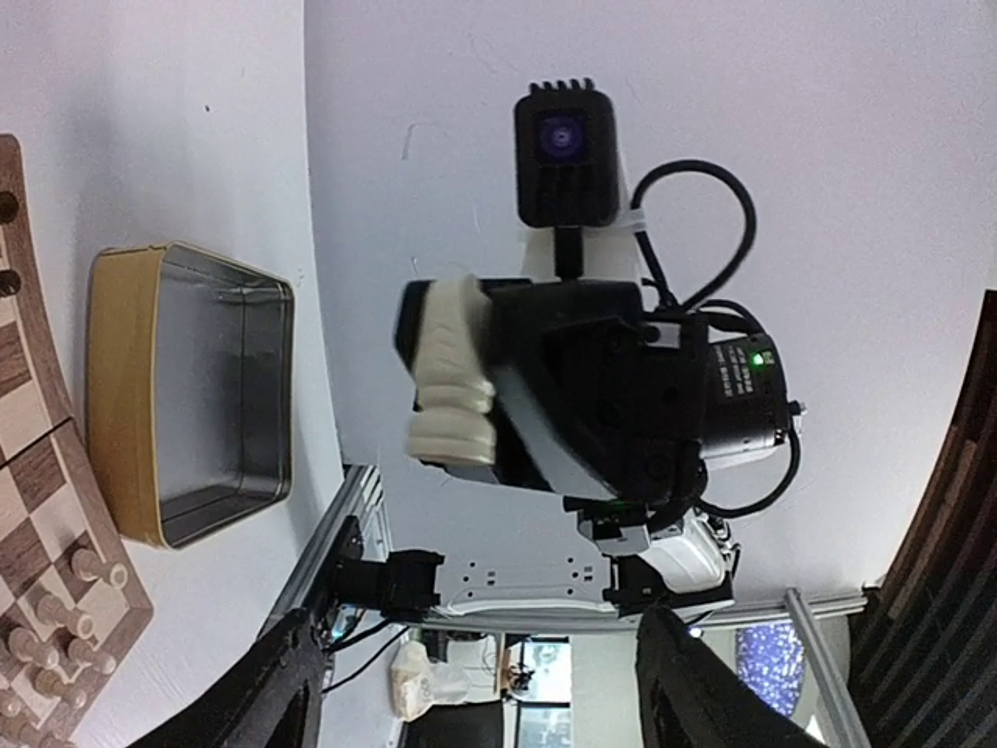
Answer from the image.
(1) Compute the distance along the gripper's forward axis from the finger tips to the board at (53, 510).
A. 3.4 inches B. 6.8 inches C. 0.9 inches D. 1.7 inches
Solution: A
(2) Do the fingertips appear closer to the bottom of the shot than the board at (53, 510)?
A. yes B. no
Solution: A
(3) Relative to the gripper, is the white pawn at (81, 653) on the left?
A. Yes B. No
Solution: A
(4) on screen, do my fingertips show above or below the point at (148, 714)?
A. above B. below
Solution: A
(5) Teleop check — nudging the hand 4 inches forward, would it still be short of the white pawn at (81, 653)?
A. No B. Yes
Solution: A
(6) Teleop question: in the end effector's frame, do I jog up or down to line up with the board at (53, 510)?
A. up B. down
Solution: B
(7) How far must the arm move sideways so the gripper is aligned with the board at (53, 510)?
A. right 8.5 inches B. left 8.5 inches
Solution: B
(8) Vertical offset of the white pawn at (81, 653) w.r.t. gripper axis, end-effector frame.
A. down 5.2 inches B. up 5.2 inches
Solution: A
